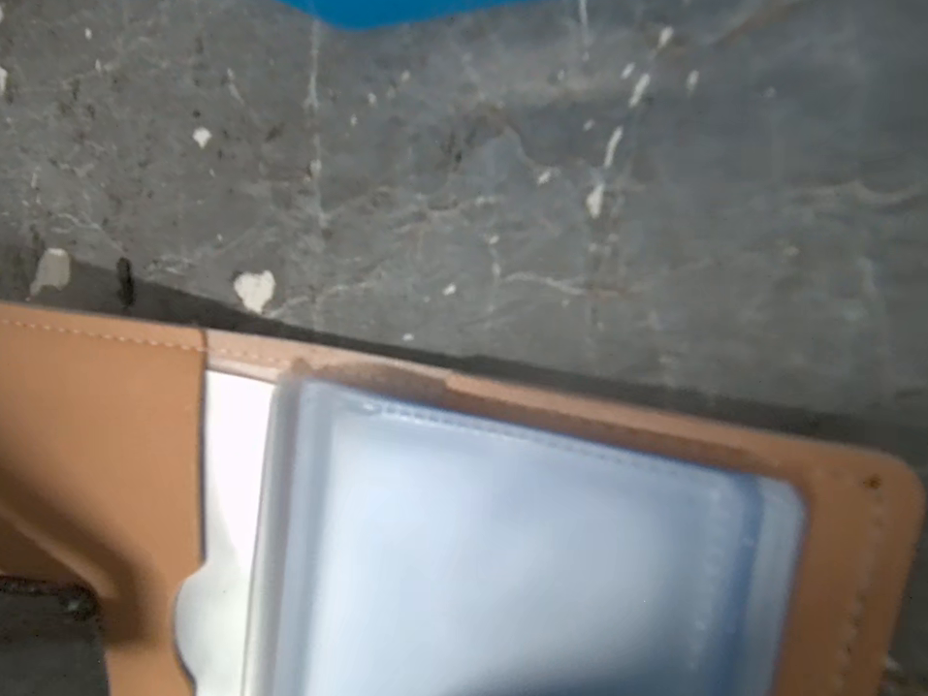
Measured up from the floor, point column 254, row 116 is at 0.0 cm.
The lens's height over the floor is 9.2 cm.
